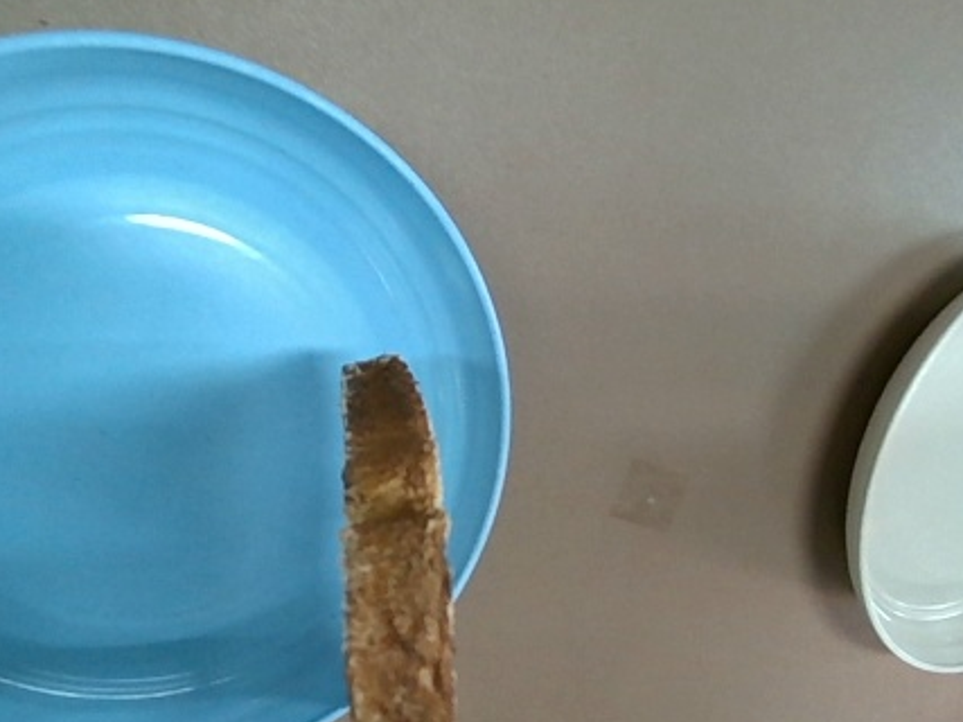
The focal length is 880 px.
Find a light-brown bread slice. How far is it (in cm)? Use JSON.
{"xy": [398, 639], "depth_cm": 11.2}
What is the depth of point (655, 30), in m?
0.269
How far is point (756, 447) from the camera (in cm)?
34.5
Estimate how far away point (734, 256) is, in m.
0.309
